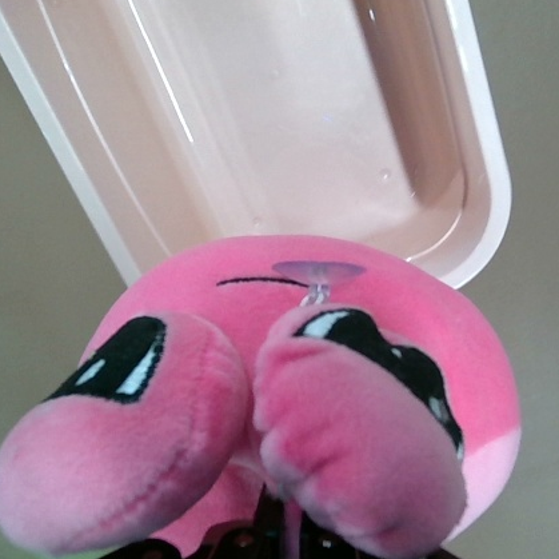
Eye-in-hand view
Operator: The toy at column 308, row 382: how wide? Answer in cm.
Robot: ~8.9 centimetres
